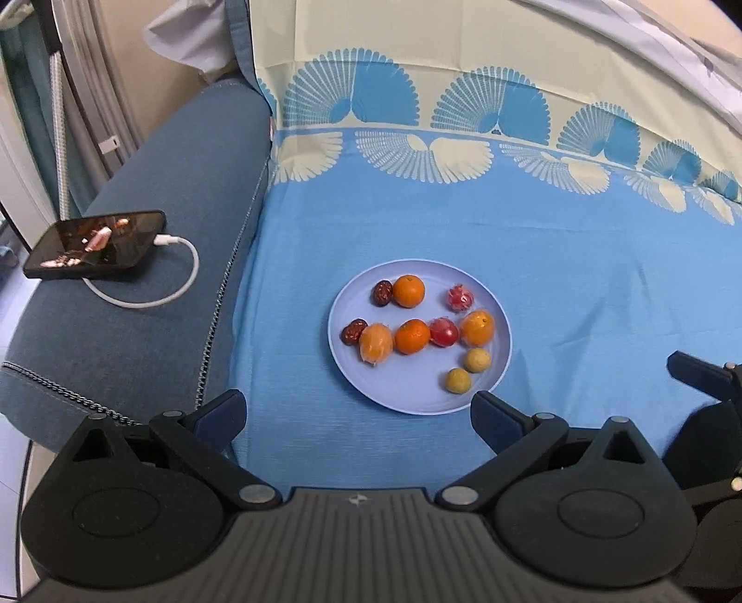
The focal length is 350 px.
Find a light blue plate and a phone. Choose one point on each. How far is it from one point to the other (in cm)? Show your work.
Light blue plate: at (406, 384), depth ≈ 34.4 cm
Phone: at (93, 246), depth ≈ 23.7 cm
Difference across the image ≈ 31.5 cm
Depth difference = 34.4 - 23.7 = 10.7 cm
Distance = √(difference across the image² + depth difference²) = √(31.5² + 10.7²) = 33.3 cm
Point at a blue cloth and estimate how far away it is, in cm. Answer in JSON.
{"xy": [604, 283], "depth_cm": 42.0}
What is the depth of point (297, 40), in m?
0.488
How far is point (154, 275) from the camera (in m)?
0.255
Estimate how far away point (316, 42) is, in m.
0.494
